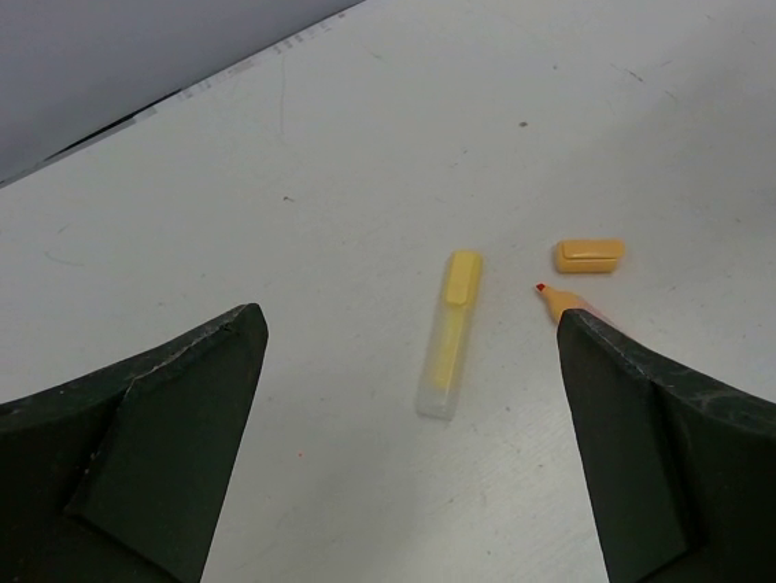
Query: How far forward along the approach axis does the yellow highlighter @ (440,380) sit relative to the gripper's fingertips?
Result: 0.078 m
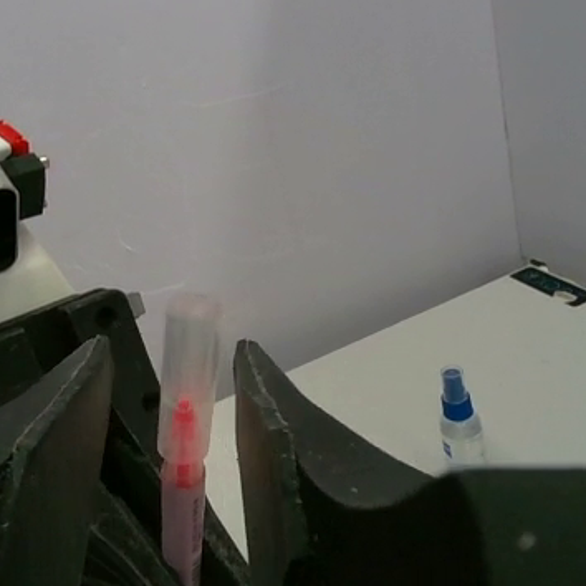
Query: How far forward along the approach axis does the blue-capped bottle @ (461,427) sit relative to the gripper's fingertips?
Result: 0.152 m
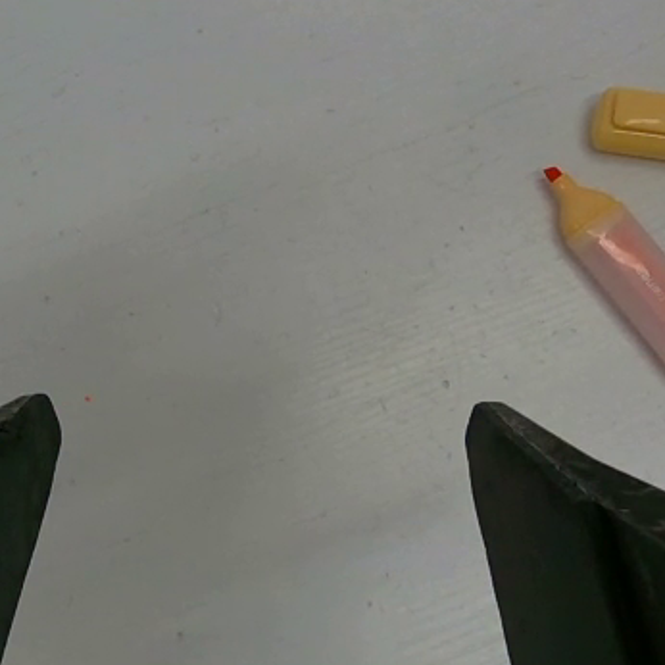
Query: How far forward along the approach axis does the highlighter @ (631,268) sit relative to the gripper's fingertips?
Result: 0.102 m
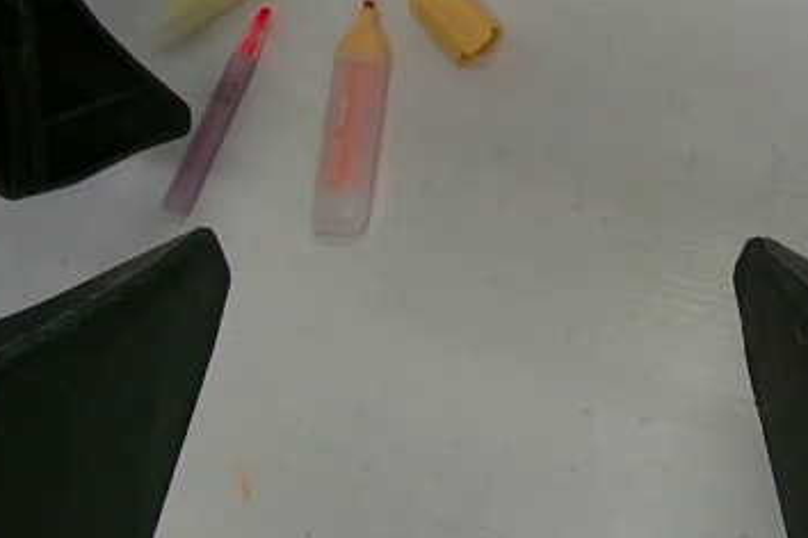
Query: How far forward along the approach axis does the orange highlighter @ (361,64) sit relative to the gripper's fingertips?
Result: 0.189 m
